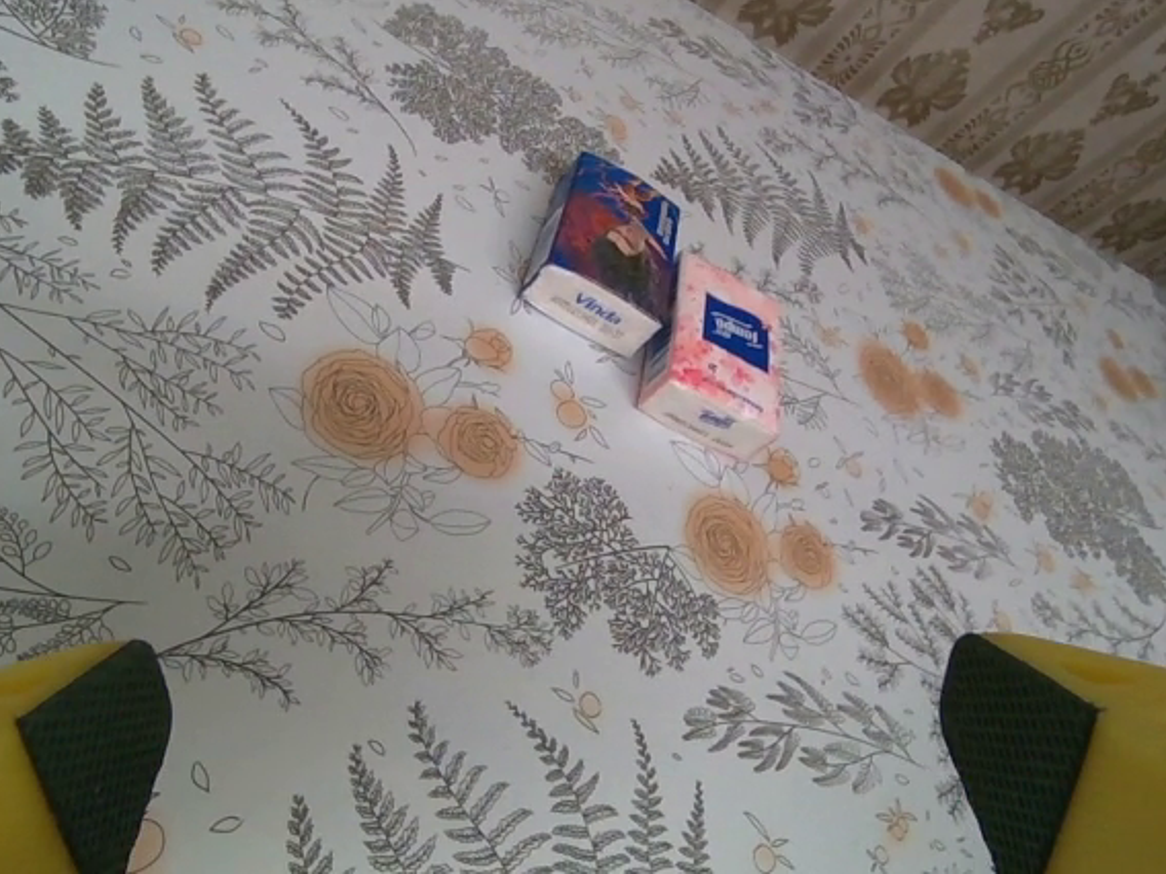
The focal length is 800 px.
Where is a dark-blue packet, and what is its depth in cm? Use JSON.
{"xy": [602, 255], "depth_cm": 30.6}
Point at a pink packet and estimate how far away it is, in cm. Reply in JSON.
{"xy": [719, 351], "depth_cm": 31.2}
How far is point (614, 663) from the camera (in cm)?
25.4
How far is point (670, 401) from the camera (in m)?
0.304
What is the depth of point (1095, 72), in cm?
60.3
